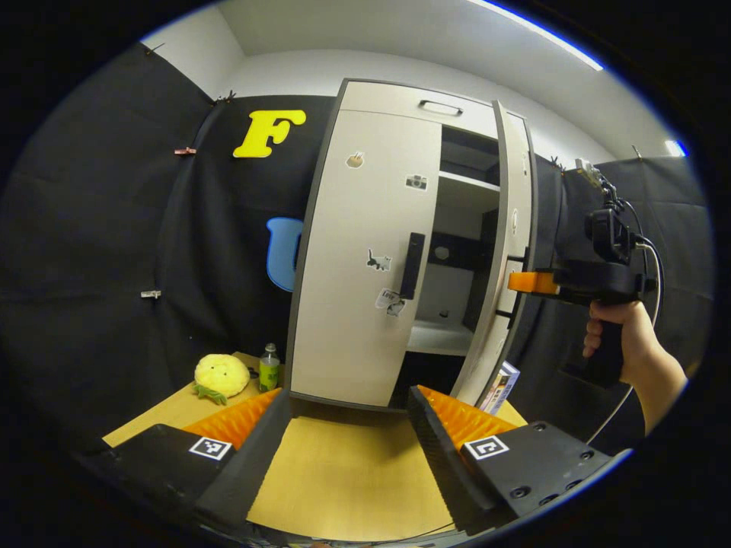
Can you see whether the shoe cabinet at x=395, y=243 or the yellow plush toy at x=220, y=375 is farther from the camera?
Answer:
Comparing the yellow plush toy at x=220, y=375 and the shoe cabinet at x=395, y=243, the more distant object is the yellow plush toy.
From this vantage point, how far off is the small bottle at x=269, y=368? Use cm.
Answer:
The camera is separated from the small bottle at x=269, y=368 by 64.8 cm.
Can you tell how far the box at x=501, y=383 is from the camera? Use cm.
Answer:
The box at x=501, y=383 sits 57.4 cm from the camera.
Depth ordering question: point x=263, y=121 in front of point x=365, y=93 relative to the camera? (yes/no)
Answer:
No
